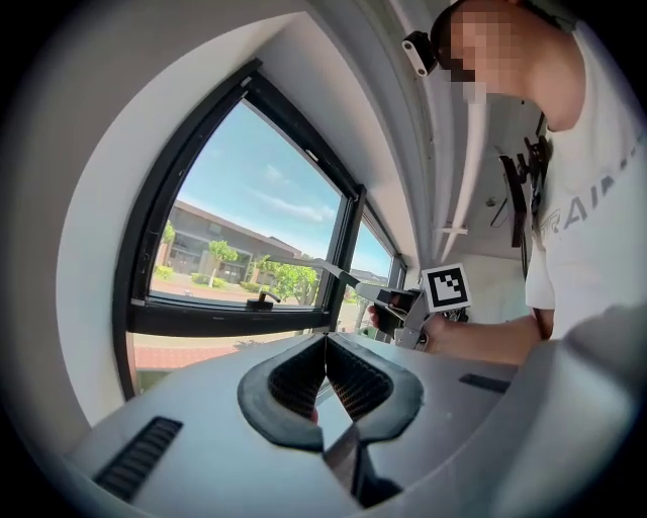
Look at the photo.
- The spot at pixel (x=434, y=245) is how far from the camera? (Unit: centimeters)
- 213.8 cm
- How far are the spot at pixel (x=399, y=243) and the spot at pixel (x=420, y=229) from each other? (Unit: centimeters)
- 36.4 cm
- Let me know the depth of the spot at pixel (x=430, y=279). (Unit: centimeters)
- 19.9 cm
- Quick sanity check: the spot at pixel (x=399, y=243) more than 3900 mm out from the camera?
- no
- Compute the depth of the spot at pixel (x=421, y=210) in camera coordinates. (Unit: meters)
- 1.447 m
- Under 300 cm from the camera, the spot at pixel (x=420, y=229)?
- yes
